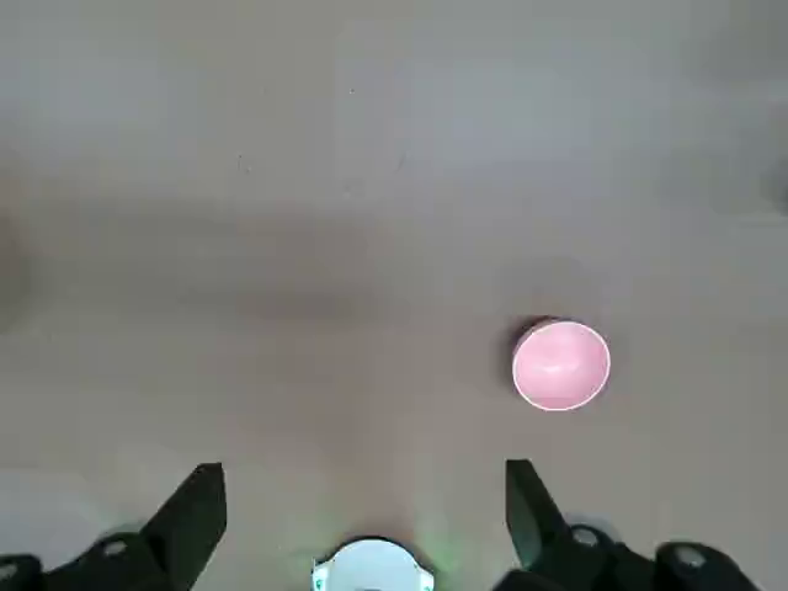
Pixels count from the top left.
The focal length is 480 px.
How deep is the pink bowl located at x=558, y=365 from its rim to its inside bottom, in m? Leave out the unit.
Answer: 0.027
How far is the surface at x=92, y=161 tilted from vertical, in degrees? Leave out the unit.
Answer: 90
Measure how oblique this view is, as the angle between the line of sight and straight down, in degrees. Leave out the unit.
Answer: 16
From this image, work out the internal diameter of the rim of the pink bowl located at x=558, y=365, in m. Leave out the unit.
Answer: 0.119
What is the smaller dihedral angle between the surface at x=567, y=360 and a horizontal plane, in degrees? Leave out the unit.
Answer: 12
